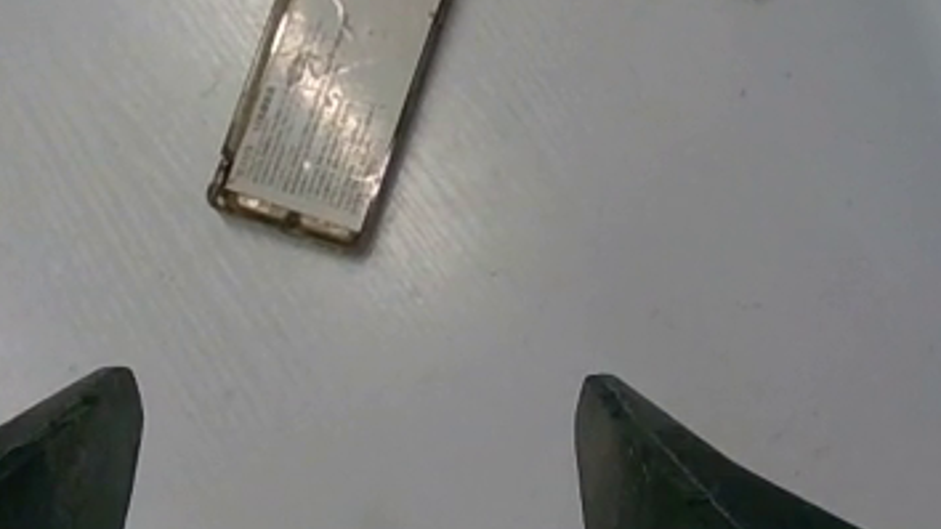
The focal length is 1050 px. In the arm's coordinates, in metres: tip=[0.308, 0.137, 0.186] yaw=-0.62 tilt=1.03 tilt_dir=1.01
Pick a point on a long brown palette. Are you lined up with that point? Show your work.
Long brown palette: at (349, 33)
Going straight down, the gripper lands at: (433, 414)
Offset right in the image ≈ -0.025 m
Offset up in the image ≈ 0.117 m
Image right, in the arm's axes = (cos(yaw), sin(yaw)) = (cos(-0.62), sin(-0.62)) = (0.814, -0.581)
Image up, in the arm's axes = (-sin(yaw), cos(yaw)) = (0.581, 0.814)
Move = offset right × image right + offset up × image up = -0.025 × (0.814, -0.581) + 0.117 × (0.581, 0.814) = (0.048, 0.110) m
Target = tip + move = (0.308, 0.137) + (0.048, 0.110) = (0.356, 0.247) m
Length of the move = √(0.048² + 0.110²) = 0.120 m
Lined up (within 0.02 m)? 0.120 ≥ 0.02, so no
